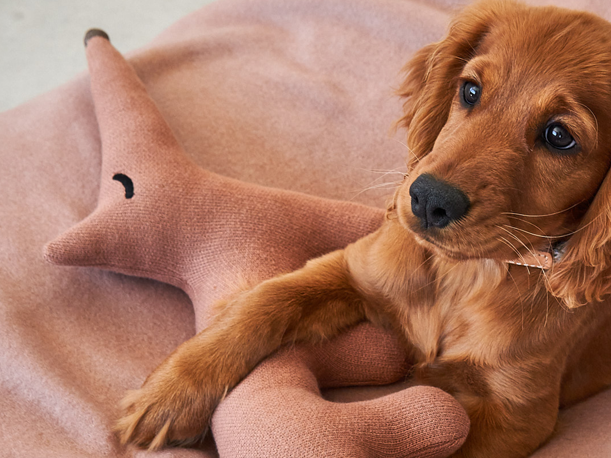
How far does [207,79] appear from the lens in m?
3.62

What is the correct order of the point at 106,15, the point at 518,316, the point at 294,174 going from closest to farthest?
the point at 518,316, the point at 294,174, the point at 106,15

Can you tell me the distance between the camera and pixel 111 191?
282 centimetres

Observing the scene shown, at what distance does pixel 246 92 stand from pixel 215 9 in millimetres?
597

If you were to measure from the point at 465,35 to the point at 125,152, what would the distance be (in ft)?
3.85

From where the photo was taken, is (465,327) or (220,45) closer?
(465,327)

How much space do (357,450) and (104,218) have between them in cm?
106

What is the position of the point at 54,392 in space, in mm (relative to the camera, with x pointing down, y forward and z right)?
(437, 2514, -666)

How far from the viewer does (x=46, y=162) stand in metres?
3.22

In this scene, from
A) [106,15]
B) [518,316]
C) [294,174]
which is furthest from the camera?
[106,15]

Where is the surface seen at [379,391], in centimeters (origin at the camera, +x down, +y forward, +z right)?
(46, 256, 21)

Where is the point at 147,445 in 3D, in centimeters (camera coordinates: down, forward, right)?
(55, 236, -40)

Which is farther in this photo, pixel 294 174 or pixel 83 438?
pixel 294 174

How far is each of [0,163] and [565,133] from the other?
6.71 feet

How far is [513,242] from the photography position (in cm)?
200

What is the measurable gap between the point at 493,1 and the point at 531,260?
2.19ft

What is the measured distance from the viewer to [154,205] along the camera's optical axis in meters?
2.69

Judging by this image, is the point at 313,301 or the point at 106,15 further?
the point at 106,15

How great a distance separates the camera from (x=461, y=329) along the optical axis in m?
2.38

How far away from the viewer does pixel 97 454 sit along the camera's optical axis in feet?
7.88

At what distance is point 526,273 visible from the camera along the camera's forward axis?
2.28m

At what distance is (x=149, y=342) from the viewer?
2745mm

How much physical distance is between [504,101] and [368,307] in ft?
2.71
